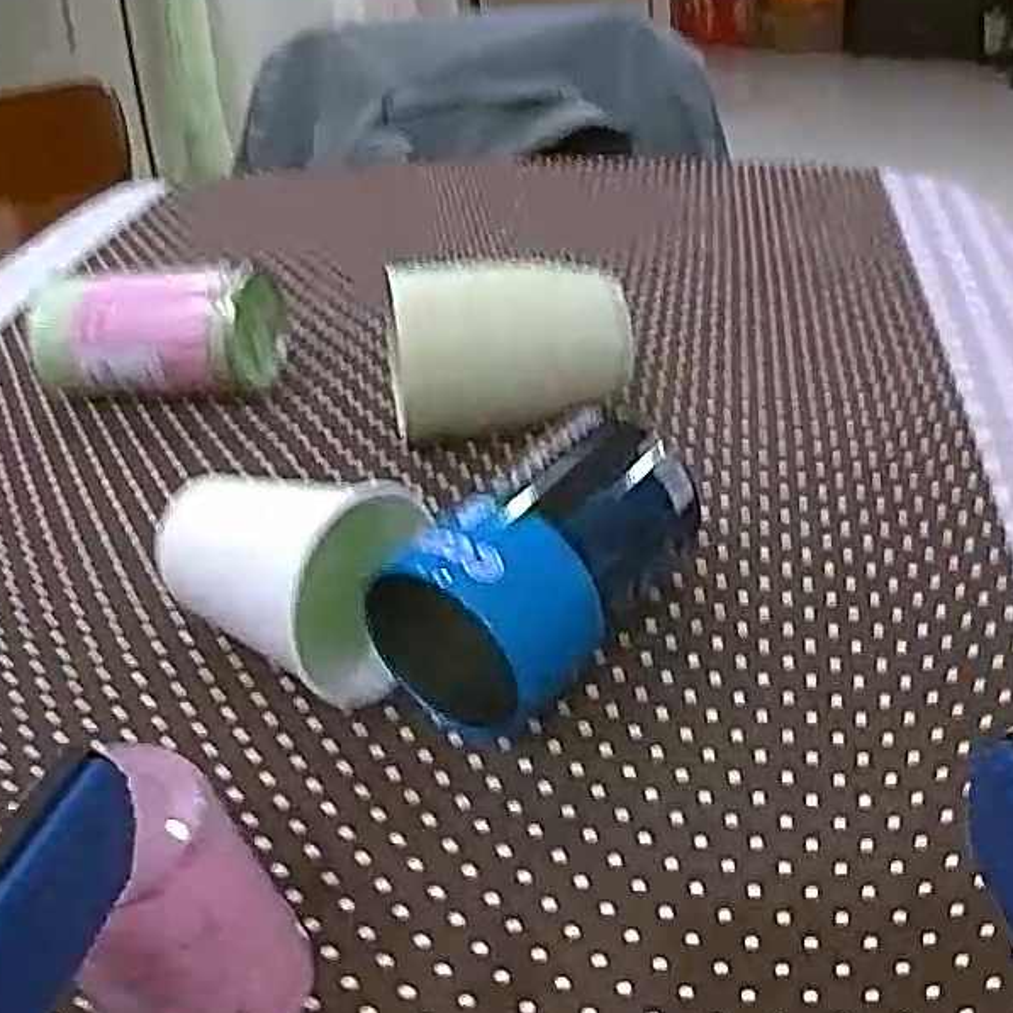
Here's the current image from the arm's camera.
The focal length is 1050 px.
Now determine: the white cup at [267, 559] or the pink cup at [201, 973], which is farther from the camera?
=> the white cup
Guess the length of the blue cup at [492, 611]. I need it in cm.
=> 12.0 cm
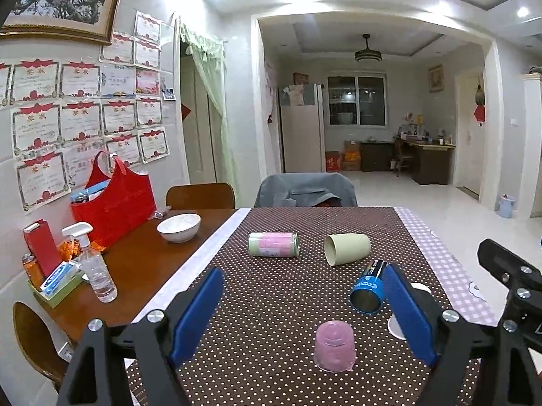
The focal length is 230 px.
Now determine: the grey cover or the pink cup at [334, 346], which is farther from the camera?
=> the grey cover
